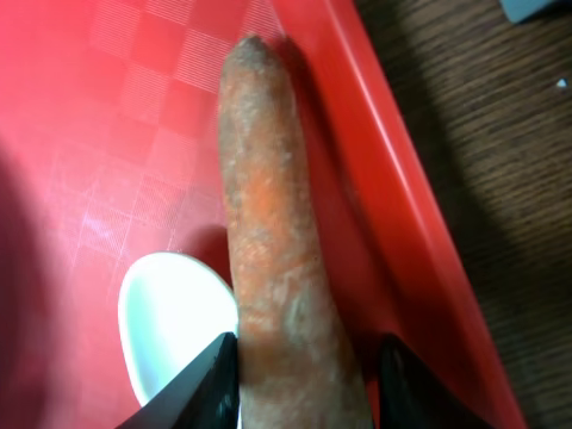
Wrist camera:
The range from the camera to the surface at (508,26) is 8 cm.
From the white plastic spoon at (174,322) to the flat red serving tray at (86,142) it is 5 cm.
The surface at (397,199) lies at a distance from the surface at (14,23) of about 11 cm.
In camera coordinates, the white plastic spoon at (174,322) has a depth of 10 cm.
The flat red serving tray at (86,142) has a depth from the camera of 11 cm.
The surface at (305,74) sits 9 cm from the camera.
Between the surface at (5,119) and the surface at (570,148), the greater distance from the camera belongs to the surface at (5,119).
